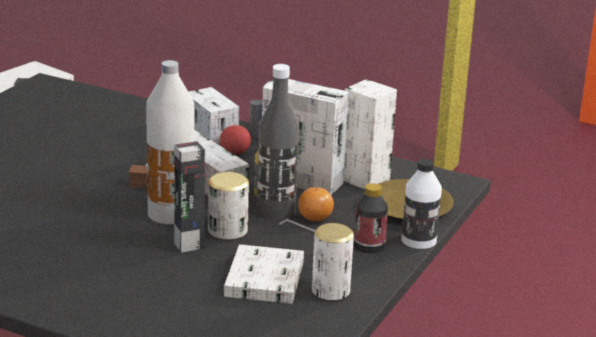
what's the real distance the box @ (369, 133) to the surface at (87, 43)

342 cm

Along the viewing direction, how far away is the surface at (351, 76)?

552 cm

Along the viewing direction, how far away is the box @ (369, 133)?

255 cm

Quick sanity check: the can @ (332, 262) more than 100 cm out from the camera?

Yes

